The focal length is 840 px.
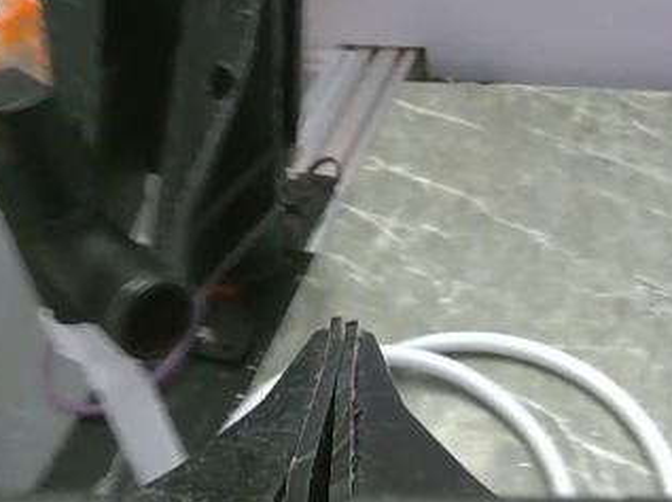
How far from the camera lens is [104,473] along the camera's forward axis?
585mm

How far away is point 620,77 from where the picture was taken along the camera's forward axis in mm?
772

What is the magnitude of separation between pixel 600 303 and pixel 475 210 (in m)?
0.138

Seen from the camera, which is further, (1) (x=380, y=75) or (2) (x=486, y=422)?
(1) (x=380, y=75)

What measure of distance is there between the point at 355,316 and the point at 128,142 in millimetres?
389

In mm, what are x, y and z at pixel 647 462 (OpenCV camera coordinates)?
(191, 130, 502)

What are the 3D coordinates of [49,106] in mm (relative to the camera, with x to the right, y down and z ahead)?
(-63, -32, 185)

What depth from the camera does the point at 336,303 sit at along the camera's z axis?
64.6 centimetres

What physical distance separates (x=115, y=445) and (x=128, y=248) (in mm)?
449

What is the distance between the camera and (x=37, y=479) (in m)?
0.597

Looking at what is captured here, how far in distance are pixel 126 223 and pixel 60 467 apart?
1.291ft

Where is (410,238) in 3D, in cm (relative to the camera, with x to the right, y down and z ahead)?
(6.1, -1.0, 67.5)

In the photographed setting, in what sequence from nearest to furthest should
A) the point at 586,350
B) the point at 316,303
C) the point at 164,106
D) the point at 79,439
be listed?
1. the point at 164,106
2. the point at 586,350
3. the point at 79,439
4. the point at 316,303

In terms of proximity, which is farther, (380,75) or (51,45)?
(380,75)

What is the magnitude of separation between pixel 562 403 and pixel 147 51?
38.9 cm

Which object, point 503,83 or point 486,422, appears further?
point 503,83

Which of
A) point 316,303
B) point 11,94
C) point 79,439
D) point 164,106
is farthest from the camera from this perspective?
point 316,303

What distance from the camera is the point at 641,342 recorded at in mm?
559

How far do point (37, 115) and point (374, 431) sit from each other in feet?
0.399

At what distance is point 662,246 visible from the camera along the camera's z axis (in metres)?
0.609

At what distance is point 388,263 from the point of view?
2.172ft

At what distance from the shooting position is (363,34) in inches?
33.61

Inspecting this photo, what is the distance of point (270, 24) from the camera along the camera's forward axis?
0.238 meters
